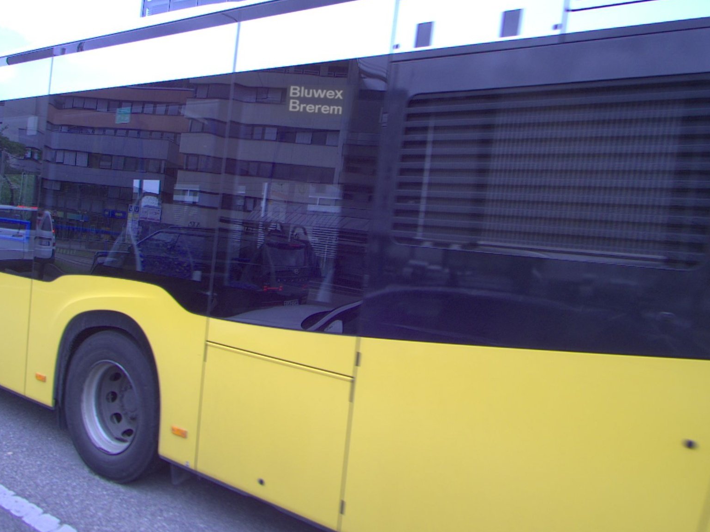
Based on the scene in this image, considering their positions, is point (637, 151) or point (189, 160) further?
point (189, 160)

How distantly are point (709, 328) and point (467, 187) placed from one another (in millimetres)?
943

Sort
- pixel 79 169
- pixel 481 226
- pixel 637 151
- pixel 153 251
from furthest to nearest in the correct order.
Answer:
pixel 79 169
pixel 153 251
pixel 481 226
pixel 637 151

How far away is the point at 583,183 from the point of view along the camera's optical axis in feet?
5.89

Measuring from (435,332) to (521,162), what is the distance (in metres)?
0.74

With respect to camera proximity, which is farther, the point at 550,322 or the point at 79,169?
the point at 79,169

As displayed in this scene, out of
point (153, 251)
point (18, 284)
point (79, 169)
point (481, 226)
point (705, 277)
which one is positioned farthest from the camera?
point (79, 169)

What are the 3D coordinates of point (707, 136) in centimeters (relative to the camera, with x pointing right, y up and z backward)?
(127, 45, -175)

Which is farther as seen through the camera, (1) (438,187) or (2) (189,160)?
(2) (189,160)

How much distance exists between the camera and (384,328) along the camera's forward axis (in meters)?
1.96

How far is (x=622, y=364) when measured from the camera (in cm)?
163

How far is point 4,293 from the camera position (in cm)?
327

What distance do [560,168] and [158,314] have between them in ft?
7.13

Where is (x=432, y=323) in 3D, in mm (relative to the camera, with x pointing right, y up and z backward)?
(317, -232, -1914)

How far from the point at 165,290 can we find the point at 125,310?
31cm

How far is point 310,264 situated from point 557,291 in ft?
10.9

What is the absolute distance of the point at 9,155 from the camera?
21.2 ft

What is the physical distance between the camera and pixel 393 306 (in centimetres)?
200

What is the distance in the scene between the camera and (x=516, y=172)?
191 centimetres

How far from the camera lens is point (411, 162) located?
207 cm

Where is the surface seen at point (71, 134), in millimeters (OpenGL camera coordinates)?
(-2810, 1257, -4373)

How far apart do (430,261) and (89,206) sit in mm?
6383

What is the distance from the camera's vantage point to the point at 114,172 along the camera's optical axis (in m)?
6.09
